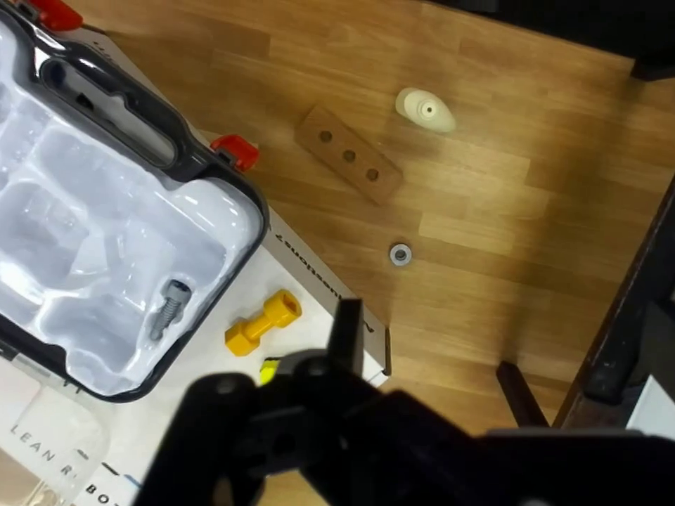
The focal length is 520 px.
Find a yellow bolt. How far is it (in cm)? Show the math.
Location: (283, 310)
Endpoints: (229, 348), (295, 298)
Apparent size = √((295 − 229)² + (348 − 298)²) = 83 px
Physical size ≈ 7.1 cm
Depth = focal length × physical size ÷ apparent size = 520 × 7.1 ÷ 83 = 44.5 cm
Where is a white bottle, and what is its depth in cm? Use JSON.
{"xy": [423, 107], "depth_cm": 44.4}
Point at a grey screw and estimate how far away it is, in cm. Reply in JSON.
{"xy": [176, 292], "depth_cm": 42.7}
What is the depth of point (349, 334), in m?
0.132
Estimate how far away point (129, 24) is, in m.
0.510
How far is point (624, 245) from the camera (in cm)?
57.5
